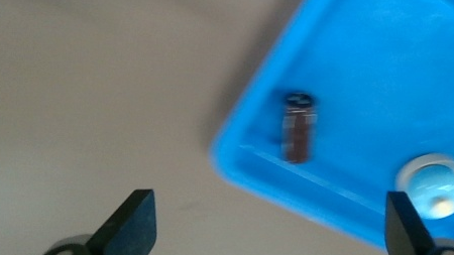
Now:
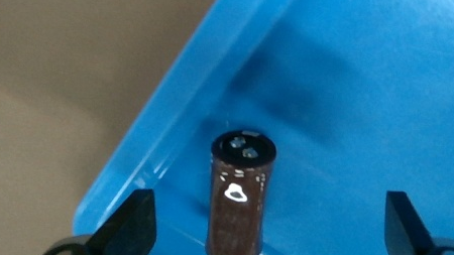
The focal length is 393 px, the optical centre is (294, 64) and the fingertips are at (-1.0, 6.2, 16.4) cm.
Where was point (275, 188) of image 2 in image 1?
[316, 119]
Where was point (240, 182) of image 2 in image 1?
[300, 117]
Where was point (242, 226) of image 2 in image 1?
[302, 140]
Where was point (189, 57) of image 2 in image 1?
[266, 62]
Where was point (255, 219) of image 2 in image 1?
[308, 135]
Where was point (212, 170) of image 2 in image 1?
[283, 113]
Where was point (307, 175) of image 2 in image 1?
[330, 112]
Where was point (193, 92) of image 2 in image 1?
[268, 77]
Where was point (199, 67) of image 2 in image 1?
[271, 65]
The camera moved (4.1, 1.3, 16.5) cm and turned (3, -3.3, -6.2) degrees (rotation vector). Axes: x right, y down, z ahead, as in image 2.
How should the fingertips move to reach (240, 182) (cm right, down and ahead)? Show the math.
Same point in image 1: (300, 117)
Lens distortion: small
Corrected for the turn = (300, 117) rotated by (-3, 3.3, 6.2) degrees = (316, 140)
Parallax in x = 316 - 240 = 76 px
Pixels from centre = 316 - 294 = 22 px
Depth = (focal length × move right - pixels from centre × move ahead) / parallax = (393 × 4.1 - 22 × 16.5) / 76 = (1611.3 - 363) / 76 = 1248.3 / 76 = 16.4 cm
Right of the camera = (x - centre x) × depth / focal length = (240 - 294) × 16.4 / 393 = -2.3 cm
Down from the camera = (y - centre y) × depth / focal length = (182 - 64) × 16.4 / 393 = 4.9 cm
From the fingertips = (right, down, depth) - fingertips = (-2.3, 4.9, 16.4) - (-1.0, 6.2, 16.4) = (-1.3, -1.3, 0.0) cm
Between the fingers? maybe
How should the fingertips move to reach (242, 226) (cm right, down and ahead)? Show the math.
Same point in image 1: (302, 140)
Lens distortion: small
Corrected for the turn = (302, 140) rotated by (-3, 3.3, 6.2) degrees = (315, 163)
Parallax in x = 315 - 242 = 73 px
Pixels from centre = 315 - 294 = 21 px
Depth = (focal length × move right - pixels from centre × move ahead) / parallax = (393 × 4.1 - 21 × 16.5) / 73 = (1611.3 - 346.5) / 73 = 1264.8 / 73 = 17.3 cm
Right of the camera = (x - centre x) × depth / focal length = (242 - 294) × 17.3 / 393 = -2.3 cm
Down from the camera = (y - centre y) × depth / focal length = (226 - 64) × 17.3 / 393 = 7.1 cm
From the fingertips = (right, down, depth) - fingertips = (-2.3, 7.1, 17.3) - (-1.0, 6.2, 16.4) = (-1.3, 0.9, 0.9) cm
Between the fingers? maybe
